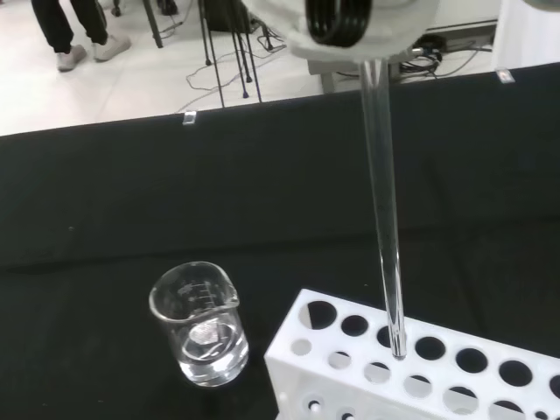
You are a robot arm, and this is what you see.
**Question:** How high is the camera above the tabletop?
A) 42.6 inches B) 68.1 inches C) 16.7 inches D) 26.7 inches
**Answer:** C)

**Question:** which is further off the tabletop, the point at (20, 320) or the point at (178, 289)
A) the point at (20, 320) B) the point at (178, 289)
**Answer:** B)

